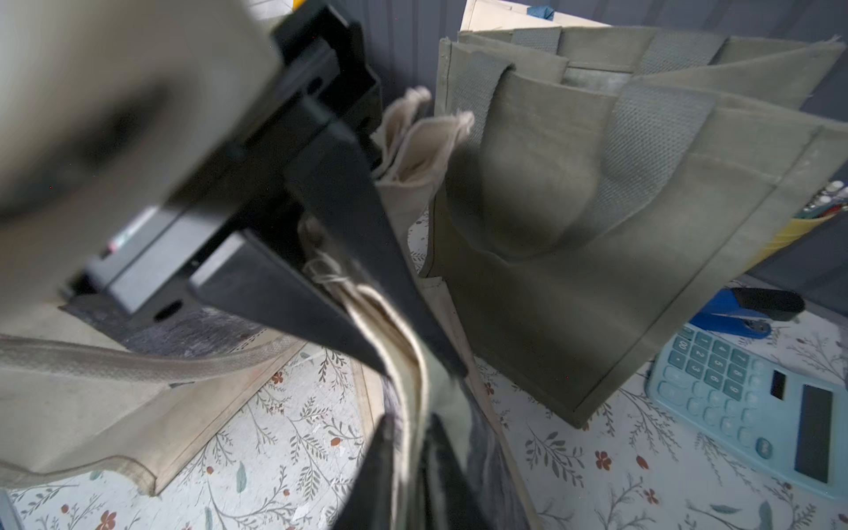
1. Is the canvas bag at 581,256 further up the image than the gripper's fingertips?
yes
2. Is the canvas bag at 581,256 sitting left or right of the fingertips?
right
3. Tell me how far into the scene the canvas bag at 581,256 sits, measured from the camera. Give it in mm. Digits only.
224
